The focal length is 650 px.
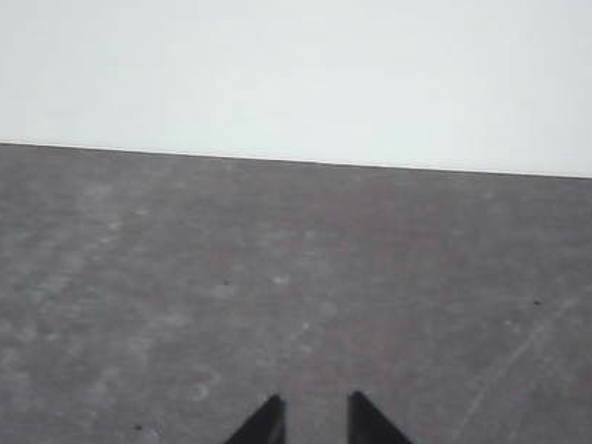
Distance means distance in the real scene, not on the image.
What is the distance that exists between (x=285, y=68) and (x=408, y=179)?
17.6 cm

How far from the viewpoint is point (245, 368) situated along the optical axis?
384 mm

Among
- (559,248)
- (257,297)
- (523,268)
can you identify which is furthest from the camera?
(559,248)

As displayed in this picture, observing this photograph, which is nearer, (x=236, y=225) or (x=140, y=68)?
(x=236, y=225)

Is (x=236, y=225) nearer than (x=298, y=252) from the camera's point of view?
No

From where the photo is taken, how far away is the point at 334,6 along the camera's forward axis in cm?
66.8

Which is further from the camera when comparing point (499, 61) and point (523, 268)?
point (499, 61)

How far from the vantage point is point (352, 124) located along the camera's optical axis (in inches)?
28.23

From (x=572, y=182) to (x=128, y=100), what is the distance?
0.50 m

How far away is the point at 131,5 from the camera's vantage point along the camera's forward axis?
2.241 ft

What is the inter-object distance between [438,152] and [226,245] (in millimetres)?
301

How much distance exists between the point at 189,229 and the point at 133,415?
241 mm

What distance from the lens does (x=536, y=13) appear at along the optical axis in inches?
25.80

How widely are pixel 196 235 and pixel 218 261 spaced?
0.05 metres

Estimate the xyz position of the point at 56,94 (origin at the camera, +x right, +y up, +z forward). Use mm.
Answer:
(-261, 139, 730)

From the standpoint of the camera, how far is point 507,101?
2.275 ft

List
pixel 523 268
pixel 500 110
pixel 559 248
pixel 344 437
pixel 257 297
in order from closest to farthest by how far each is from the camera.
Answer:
pixel 344 437 < pixel 257 297 < pixel 523 268 < pixel 559 248 < pixel 500 110

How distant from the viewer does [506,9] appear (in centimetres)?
65.6

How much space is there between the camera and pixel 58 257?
19.85 inches

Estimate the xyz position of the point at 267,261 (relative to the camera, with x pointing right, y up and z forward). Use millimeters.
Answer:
(-23, -31, 514)

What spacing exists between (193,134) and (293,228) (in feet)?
0.73

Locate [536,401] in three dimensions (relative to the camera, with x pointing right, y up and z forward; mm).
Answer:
(138, -103, 366)

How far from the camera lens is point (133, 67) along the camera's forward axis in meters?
0.71
